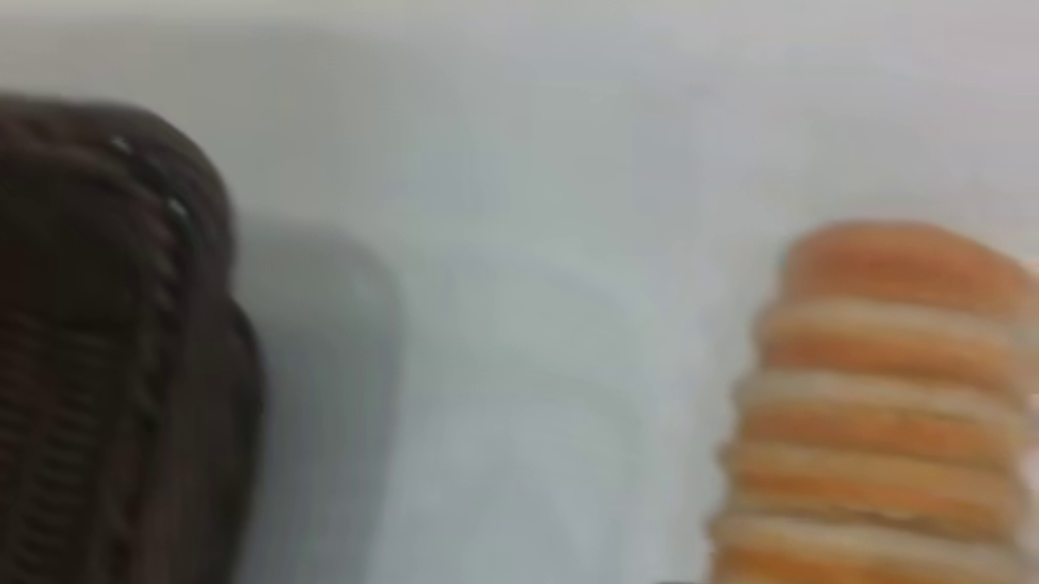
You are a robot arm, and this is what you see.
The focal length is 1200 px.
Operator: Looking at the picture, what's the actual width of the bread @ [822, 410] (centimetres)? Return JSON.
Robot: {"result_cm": 1.5}
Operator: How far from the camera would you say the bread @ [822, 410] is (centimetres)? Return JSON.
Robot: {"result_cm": 24.3}
